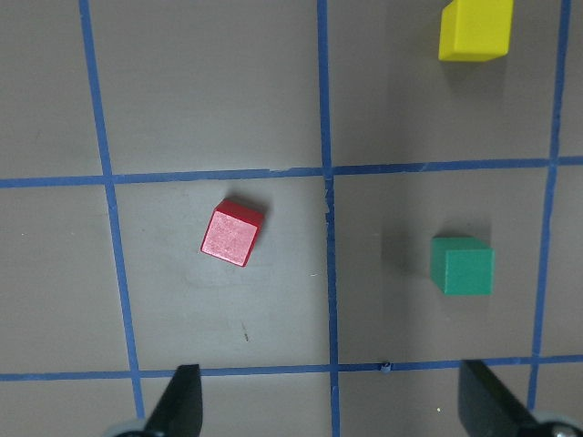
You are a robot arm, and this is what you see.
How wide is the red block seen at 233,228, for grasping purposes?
4.8 centimetres.

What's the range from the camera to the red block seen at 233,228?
42.1 centimetres.

